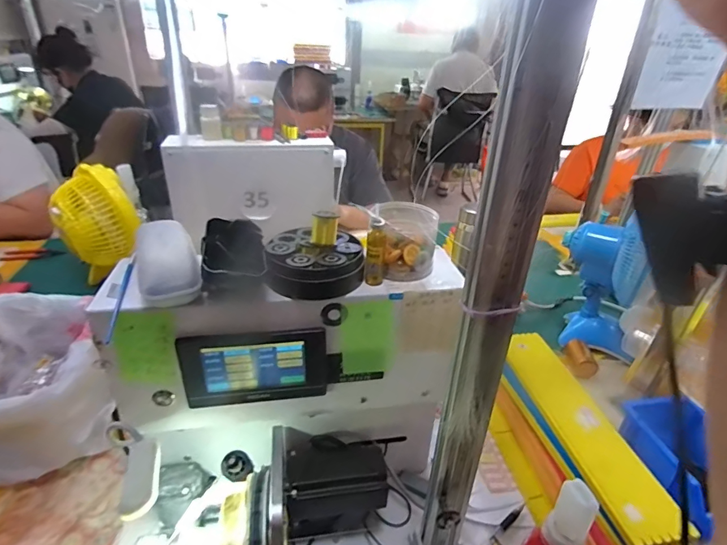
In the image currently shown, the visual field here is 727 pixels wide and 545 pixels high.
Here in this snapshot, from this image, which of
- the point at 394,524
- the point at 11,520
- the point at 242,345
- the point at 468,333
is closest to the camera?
the point at 468,333

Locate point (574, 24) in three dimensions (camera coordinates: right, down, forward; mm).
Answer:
(114, -135, 230)

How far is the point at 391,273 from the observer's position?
1.398ft

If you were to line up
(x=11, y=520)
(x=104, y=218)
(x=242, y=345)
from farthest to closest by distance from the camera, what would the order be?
(x=104, y=218) → (x=11, y=520) → (x=242, y=345)

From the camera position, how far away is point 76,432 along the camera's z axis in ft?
2.122

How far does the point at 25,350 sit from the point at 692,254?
1.108m

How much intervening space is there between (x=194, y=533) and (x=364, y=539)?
0.206 meters

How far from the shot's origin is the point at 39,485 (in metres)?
0.651

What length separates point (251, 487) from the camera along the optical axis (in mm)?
386

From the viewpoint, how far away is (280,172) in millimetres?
970

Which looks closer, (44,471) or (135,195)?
(44,471)

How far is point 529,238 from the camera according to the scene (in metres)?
0.295

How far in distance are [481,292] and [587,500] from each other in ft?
0.825

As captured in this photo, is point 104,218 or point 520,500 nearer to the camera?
point 520,500

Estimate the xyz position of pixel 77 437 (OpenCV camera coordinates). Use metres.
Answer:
(-0.438, 0.253, 0.651)

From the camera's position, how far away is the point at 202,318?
0.389m

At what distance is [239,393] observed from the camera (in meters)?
0.438

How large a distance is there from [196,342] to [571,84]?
0.363 meters

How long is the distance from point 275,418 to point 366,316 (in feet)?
0.554

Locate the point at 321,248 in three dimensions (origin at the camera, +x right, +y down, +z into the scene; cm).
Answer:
(-4.0, -2.3, 41.2)

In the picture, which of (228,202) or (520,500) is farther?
(228,202)

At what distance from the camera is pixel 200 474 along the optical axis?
0.523 meters

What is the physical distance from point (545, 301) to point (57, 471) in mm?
1009
